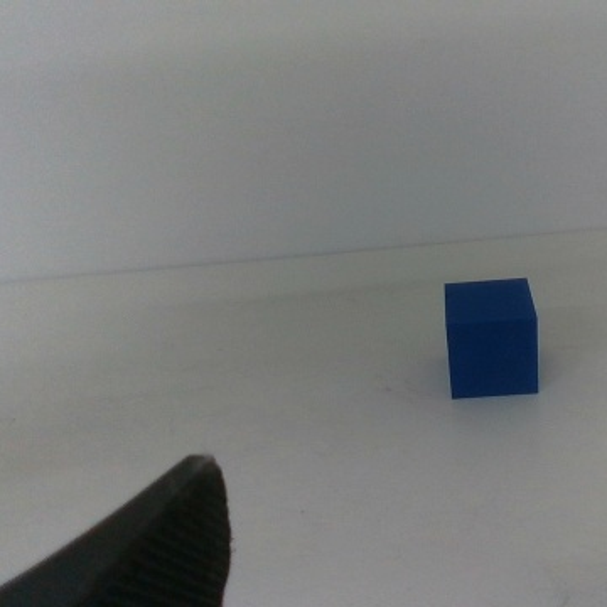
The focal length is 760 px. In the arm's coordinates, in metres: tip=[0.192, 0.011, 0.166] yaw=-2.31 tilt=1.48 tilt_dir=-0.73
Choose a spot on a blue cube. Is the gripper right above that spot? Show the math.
Blue cube: pixel (489, 339)
Spot straight below the gripper: below the image
Error right in the image ≈ 0.024 m
Error up in the image ≈ 0.288 m
Image right, in the arm's axes = (cos(yaw), sin(yaw)) = (cos(-2.31), sin(-2.31)) = (-0.674, -0.739)
Image up, in the arm's axes = (-sin(yaw), cos(yaw)) = (0.739, -0.674)
Move = error right * image right + error up * image up = 0.024 * (-0.674, -0.739) + 0.288 * (0.739, -0.674) = (0.197, -0.212) m
Target = tip + move = (0.192, 0.011) + (0.197, -0.212) = (0.389, -0.201) m
Distance to move = sqrt(0.197^2 + (-0.212)^2) = 0.289 m
Lined up (within 0.02 m)? 0.289 >= 0.02, so no
